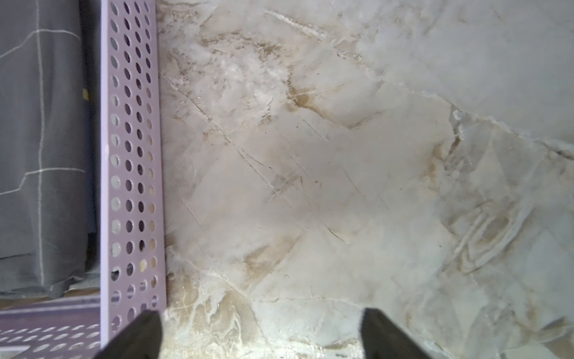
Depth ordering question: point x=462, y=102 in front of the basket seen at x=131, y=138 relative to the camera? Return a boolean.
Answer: false
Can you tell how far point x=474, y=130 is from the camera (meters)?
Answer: 0.219 meters
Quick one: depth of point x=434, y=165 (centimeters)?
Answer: 21.6 centimeters
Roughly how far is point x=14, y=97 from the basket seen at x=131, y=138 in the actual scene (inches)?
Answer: 3.7 inches
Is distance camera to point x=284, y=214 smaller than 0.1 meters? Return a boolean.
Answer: false
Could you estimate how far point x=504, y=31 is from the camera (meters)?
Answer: 0.229 meters
